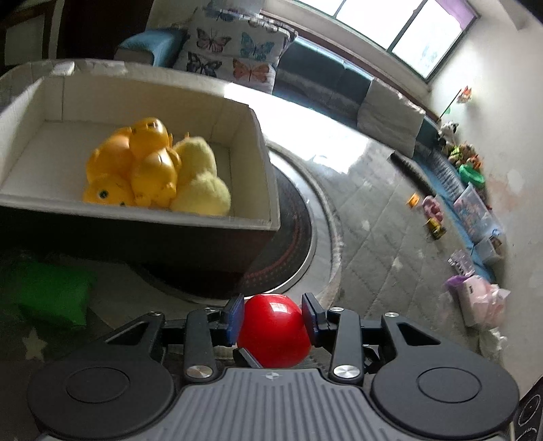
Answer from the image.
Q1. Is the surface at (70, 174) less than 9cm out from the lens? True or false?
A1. False

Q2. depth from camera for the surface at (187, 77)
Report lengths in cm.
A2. 40.7cm

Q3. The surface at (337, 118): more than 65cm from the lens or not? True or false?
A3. True

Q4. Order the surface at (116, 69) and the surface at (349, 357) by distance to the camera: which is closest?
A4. The surface at (349, 357)

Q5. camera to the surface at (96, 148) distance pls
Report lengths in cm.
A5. 21.7cm

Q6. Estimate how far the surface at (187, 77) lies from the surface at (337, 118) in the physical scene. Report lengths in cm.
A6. 145.8cm

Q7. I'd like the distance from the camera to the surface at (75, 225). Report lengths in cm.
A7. 12.0cm

